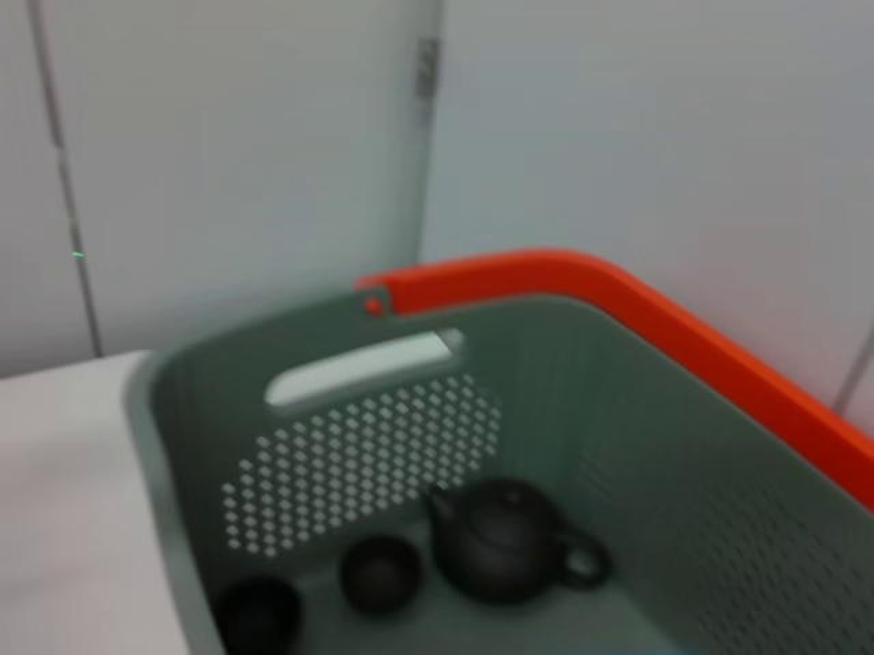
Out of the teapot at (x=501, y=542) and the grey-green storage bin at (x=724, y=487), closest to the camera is the grey-green storage bin.
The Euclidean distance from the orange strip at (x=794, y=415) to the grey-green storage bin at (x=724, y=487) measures 55 millimetres.
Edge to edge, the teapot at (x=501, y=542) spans 84 millimetres.
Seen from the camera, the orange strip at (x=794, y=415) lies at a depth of 357 millimetres.
